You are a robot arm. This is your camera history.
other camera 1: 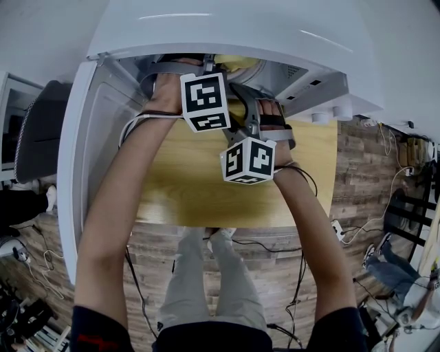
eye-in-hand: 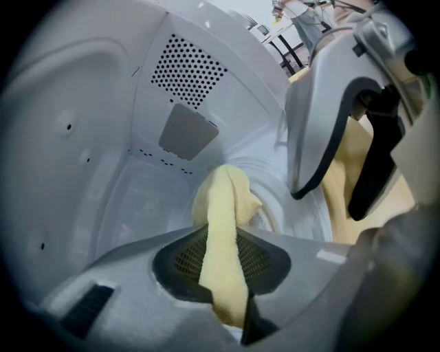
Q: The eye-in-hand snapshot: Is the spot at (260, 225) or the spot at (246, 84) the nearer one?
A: That would be the spot at (246, 84).
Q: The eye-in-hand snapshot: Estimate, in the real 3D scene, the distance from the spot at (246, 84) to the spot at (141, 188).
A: They're about 0.271 metres apart.
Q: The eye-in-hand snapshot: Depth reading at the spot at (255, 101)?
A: Maybe 0.097 metres.
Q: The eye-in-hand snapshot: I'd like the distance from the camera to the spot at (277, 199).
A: The spot at (277, 199) sits about 0.100 metres away.
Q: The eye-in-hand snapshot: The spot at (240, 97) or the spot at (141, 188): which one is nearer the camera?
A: Looks like the spot at (240, 97).
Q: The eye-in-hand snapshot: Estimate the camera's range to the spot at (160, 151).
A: Its depth is about 0.188 metres.
